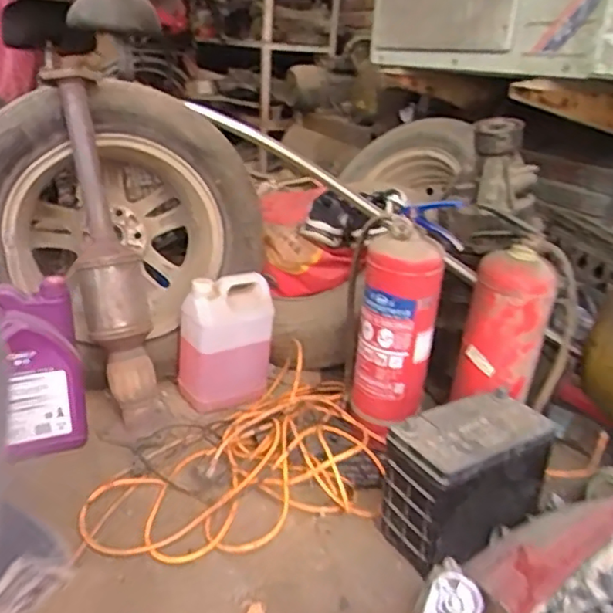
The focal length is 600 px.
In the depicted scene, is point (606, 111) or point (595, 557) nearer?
point (595, 557)

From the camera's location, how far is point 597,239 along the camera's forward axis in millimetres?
1521

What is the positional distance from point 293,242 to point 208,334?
11.88 inches

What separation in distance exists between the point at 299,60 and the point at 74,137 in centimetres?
154.2

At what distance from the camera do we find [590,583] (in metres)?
0.700

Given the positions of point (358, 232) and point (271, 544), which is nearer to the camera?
point (271, 544)

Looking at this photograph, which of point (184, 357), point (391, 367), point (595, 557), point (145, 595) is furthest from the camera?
point (184, 357)

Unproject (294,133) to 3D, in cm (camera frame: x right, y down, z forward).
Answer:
(-5.0, -72.2, 249.3)

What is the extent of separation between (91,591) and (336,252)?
771 millimetres

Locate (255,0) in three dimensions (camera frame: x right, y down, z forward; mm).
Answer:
(-191, -1155, 2245)

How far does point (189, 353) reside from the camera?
1.219 metres

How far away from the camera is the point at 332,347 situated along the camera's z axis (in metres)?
1.266

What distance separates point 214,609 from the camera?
78.3 cm

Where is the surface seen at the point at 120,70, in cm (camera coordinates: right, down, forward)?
(-38.2, -48.6, 122.6)

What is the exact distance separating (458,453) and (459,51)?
3.322ft

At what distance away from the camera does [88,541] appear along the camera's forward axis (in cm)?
85.5

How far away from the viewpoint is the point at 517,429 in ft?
2.862

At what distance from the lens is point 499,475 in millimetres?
851

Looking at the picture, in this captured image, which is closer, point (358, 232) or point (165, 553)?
point (165, 553)

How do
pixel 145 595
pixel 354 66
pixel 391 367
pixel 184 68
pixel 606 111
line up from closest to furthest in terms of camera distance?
pixel 145 595, pixel 391 367, pixel 606 111, pixel 354 66, pixel 184 68

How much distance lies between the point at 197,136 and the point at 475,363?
26.62 inches

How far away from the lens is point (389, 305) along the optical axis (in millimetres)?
995

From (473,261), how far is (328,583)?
62.6 cm
